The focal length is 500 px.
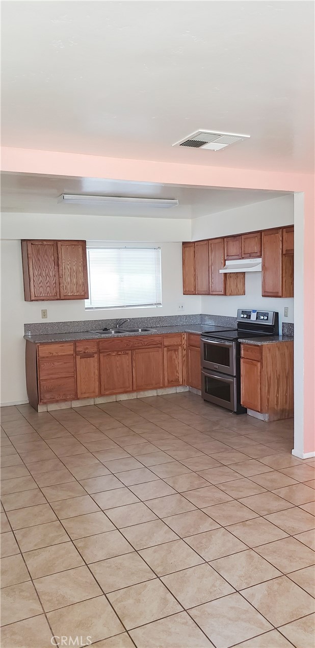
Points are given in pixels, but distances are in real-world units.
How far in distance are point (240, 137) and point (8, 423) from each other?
395 cm

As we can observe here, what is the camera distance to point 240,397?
551 centimetres

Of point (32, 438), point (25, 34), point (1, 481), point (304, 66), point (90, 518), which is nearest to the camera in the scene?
point (25, 34)

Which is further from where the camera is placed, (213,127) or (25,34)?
(213,127)

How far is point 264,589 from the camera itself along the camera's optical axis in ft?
8.09

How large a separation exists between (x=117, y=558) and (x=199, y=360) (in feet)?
12.4

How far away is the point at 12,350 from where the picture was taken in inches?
245

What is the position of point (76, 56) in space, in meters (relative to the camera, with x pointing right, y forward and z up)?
(-0.30, 1.85, 1.00)

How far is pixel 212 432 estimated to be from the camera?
495cm

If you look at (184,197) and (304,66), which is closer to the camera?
(304,66)

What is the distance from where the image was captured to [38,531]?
3105 mm

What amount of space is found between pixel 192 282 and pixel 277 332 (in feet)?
5.96

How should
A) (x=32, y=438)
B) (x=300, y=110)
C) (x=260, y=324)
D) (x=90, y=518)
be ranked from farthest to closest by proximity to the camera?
(x=260, y=324)
(x=32, y=438)
(x=90, y=518)
(x=300, y=110)

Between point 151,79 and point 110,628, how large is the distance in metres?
2.40

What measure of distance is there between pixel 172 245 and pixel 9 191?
9.98 feet

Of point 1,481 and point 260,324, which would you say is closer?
point 1,481

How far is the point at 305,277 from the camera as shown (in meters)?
4.16

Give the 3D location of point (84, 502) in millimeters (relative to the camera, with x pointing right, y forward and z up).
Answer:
(-515, 3490, -1255)

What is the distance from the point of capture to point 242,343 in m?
5.40

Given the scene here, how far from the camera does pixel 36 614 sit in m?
2.33

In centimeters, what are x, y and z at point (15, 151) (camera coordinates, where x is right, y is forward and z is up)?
(-85, 297, 103)

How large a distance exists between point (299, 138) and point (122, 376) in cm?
391

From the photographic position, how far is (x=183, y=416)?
5.55m
